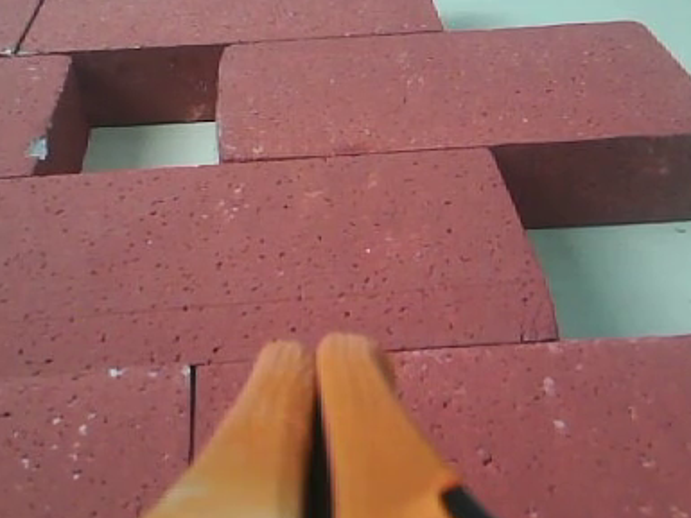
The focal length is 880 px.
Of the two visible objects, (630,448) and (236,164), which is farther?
(236,164)

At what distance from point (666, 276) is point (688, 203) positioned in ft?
0.15

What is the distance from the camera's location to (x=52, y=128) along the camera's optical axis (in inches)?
17.57

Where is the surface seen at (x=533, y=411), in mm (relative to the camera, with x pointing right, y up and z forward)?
(57, -46, 275)

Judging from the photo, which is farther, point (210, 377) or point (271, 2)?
point (271, 2)

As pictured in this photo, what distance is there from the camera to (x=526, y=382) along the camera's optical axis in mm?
283

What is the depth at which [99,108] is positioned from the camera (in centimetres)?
52.3

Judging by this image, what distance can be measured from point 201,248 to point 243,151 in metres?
0.07

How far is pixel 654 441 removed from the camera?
0.27m

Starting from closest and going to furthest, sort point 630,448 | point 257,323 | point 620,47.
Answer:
point 630,448, point 257,323, point 620,47

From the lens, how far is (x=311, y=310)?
329mm

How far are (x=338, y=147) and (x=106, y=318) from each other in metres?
0.14

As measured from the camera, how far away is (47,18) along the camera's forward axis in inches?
20.99

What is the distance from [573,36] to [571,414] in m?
0.28

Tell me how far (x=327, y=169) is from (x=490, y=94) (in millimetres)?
103

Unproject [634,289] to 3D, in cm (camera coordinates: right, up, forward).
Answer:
(13.0, -1.3, 40.8)

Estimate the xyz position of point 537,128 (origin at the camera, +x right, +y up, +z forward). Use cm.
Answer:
(9.0, 6.2, 41.5)

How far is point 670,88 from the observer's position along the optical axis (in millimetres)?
438

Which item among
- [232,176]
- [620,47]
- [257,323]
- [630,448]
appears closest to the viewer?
[630,448]

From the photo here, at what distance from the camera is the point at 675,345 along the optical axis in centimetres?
29.1

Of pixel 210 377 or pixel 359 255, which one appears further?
pixel 359 255

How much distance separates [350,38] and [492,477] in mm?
303

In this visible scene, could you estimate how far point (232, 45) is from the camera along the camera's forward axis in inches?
19.41
